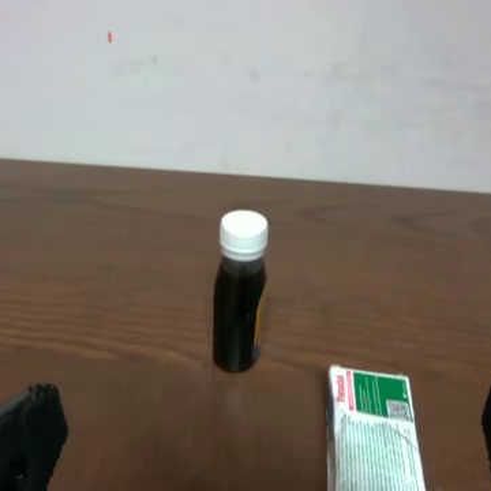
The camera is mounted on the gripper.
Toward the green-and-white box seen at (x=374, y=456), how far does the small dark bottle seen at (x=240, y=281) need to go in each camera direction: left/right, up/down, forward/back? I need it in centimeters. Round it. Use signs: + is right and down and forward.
+7, +9, -5
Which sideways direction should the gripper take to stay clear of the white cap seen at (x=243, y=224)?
right
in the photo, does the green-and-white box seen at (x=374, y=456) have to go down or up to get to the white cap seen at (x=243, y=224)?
up
